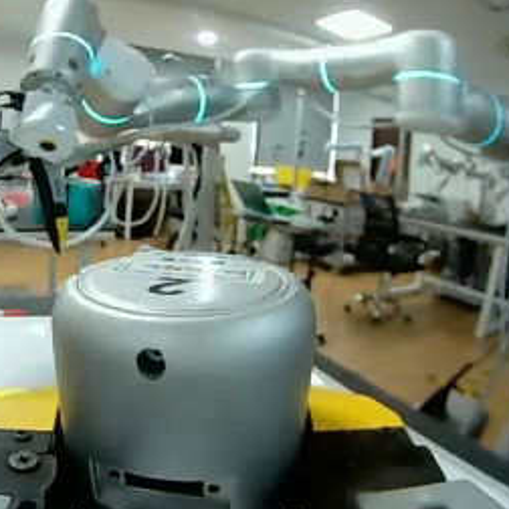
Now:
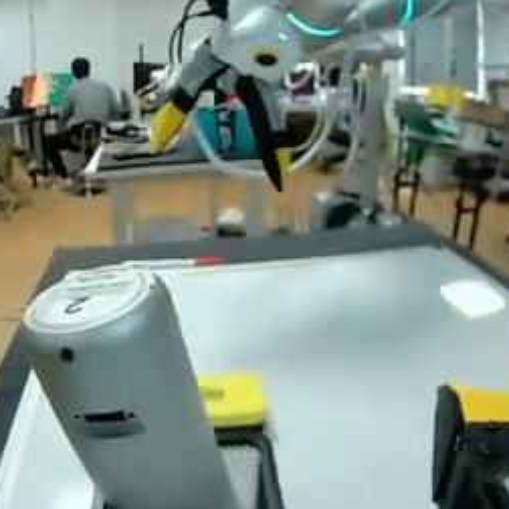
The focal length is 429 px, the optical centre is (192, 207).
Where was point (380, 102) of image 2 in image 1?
[215, 181]
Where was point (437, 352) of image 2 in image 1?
hidden
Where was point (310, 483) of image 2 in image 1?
hidden
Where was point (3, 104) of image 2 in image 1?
out of view
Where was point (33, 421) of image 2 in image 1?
out of view
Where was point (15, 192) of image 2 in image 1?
out of view
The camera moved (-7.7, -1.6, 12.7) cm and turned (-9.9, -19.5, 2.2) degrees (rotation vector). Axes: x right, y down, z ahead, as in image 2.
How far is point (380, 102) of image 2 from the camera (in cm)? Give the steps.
Match in image 1: (215, 181)
Lens distortion: too large to triangulate
Depth ~ 207.9 cm
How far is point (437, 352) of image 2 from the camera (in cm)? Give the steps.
Match in image 1: hidden, so can't triangulate
Depth ~ 37.0 cm
